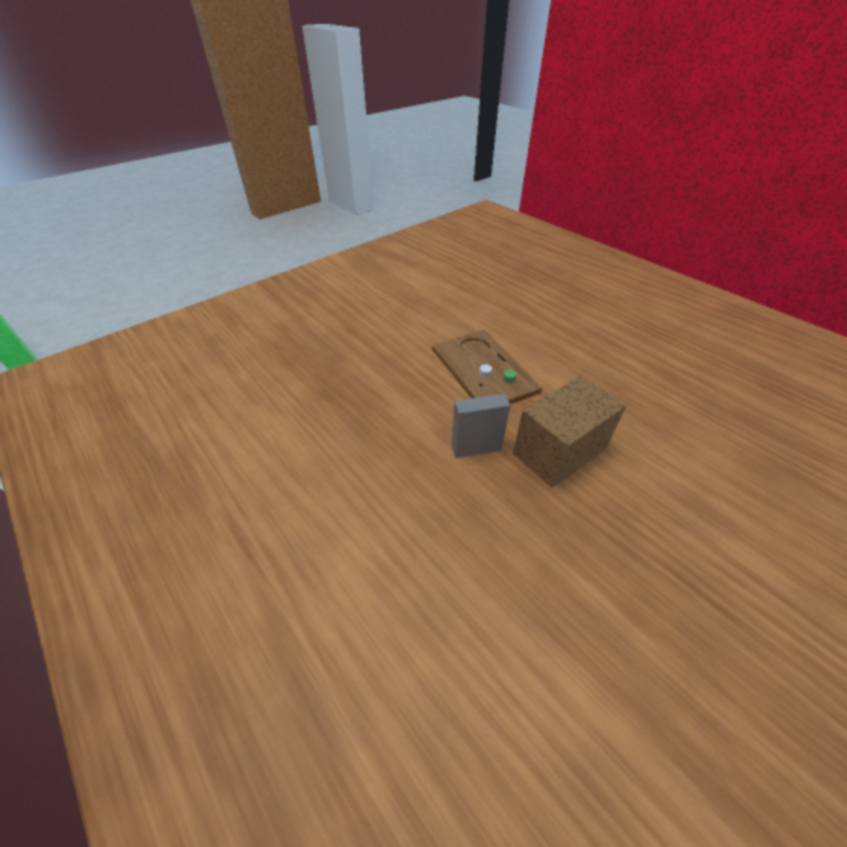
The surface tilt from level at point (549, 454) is 90 deg.
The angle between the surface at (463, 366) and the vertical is 89 deg.
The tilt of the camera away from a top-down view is 43 deg.
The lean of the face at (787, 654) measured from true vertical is 90 deg.
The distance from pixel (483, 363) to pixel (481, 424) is 5 inches.
